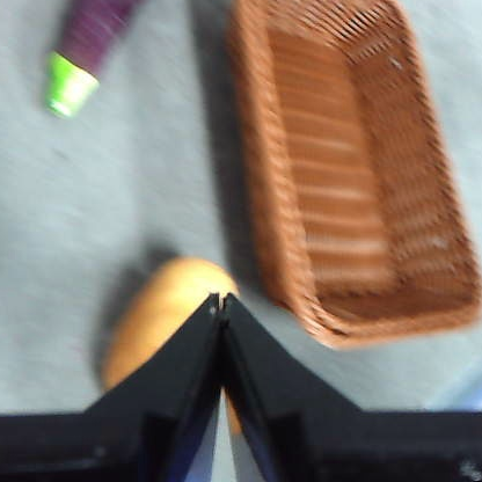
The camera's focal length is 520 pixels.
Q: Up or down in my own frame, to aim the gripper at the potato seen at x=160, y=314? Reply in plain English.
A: Go down.
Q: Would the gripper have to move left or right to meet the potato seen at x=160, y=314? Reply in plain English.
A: The potato seen at x=160, y=314? left.
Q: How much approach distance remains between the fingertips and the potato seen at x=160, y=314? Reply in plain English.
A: Roughly 109 mm ahead of the tips.
